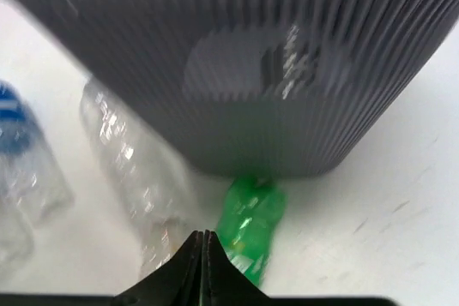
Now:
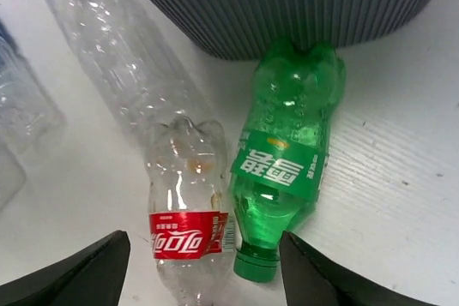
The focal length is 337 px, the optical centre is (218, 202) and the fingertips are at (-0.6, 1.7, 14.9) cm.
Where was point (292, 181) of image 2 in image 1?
[246, 270]
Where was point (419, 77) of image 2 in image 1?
[334, 208]
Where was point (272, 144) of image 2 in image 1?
[234, 244]
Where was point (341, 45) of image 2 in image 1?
[286, 178]
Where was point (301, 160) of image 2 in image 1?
[252, 257]
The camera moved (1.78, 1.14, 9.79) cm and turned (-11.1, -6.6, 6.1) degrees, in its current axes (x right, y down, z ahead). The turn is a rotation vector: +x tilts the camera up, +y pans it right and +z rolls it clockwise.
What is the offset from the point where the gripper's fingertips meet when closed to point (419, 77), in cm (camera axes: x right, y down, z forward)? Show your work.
Same point in image 1: (334, 208)
Lens distortion: small
Corrected for the turn = (334, 208) rotated by (11.1, 6.6, -6.1) degrees = (379, 125)
Parallax in y = 125 - 77 = 48 px
Pixels from centre = 125 - 202 = -77 px
Depth = (focal length * move down - pixels from centre * move ahead) / parallax = (337 * 1.14 - (-77) * 9.79) / 48 = (384.18 - (-753.83)) / 48 = 1138.01 / 48 = 23.7 cm
Right of the camera ~ 14.3 cm
Down from the camera ~ -8.9 cm
Offset = (right, down, depth) - fingertips = (14.3, -8.9, 23.7) - (-0.6, 1.7, 14.9) = (14.9, -10.6, 8.8) cm
Would the fingertips close on that exact spot? no
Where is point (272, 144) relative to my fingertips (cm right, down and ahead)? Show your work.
Same point in image 1: (234, 244)
Lens distortion: small
Corrected for the turn = (234, 244) rotated by (11.1, 6.6, -6.1) degrees = (274, 175)
Parallax in y = 175 - 144 = 31 px
Pixels from centre = 175 - 202 = -27 px
Depth = (focal length * move down - pixels from centre * move ahead) / parallax = (337 * 1.14 - (-27) * 9.79) / 31 = (384.18 - (-264.33)) / 31 = 648.51 / 31 = 20.9 cm
Right of the camera = (x - centre x) * depth / focal length = (272 - 218) * 20.9 / 337 = 3.3 cm
Down from the camera = (y - centre y) * depth / focal length = (144 - 202) * 20.9 / 337 = -3.6 cm
Offset = (right, down, depth) - fingertips = (3.3, -3.6, 20.9) - (-0.6, 1.7, 14.9) = (3.9, -5.3, 6.0) cm
Would the fingertips close on that exact spot? no
